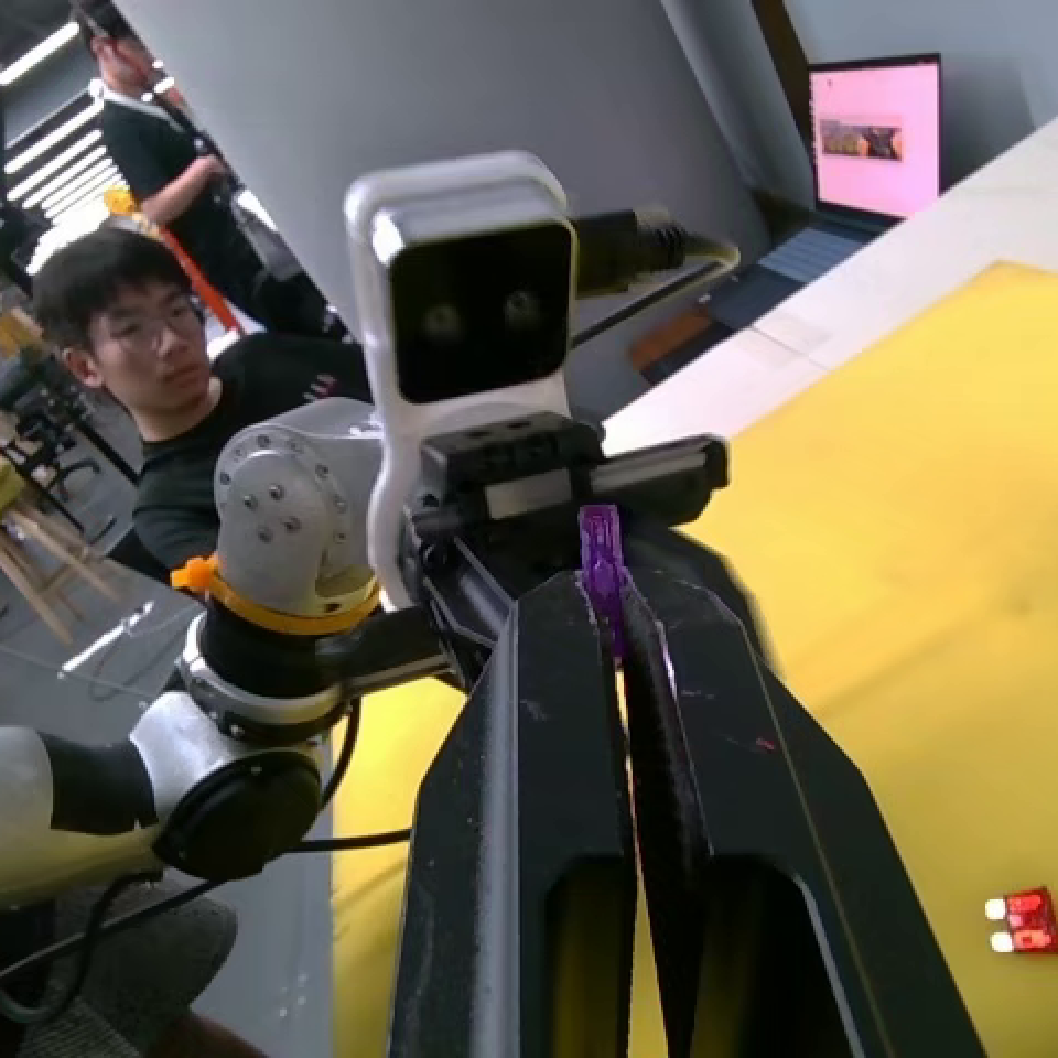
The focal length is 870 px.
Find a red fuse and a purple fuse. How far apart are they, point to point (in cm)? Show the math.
Red fuse: pixel (1028, 913), depth ~ 24.6 cm
Purple fuse: pixel (602, 556), depth ~ 9.8 cm
Gap in the image plane ~ 17.6 cm
Depth gap = 24.6 - 9.8 = 14.8 cm
Distance = sqrt(gap in the image plane**2 + depth gap**2) = sqrt(17.6**2 + 14.8**2) = 23.0 cm
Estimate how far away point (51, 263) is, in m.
0.97
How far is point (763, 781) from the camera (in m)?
0.06
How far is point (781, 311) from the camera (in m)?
0.67
